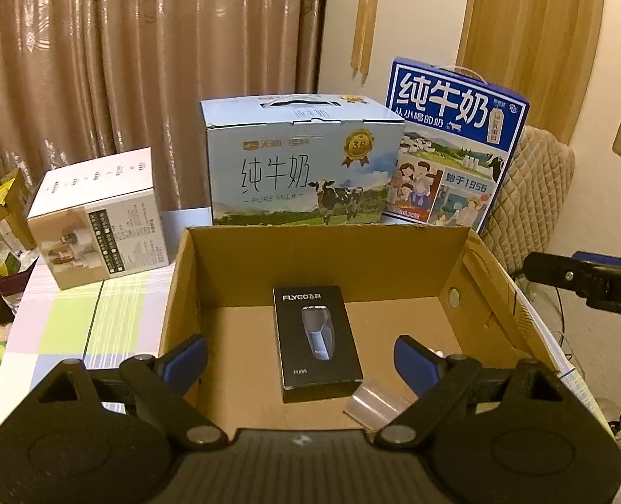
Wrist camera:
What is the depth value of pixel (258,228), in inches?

12.9

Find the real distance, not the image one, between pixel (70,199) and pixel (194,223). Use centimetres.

22.2

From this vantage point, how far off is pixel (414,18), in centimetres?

55.8

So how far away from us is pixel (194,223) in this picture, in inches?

20.7

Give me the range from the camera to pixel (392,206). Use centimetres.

58.0

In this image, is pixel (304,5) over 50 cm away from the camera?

Yes.

